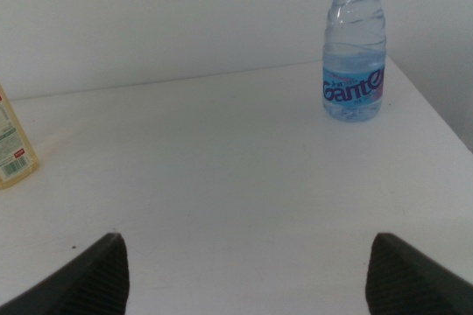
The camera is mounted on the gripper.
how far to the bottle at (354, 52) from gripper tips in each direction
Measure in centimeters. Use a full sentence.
The move that takes the tool tip to the bottle at (354, 52), in its own frame, is 12.5 centimetres right, 3.5 centimetres up and 32.5 centimetres forward.
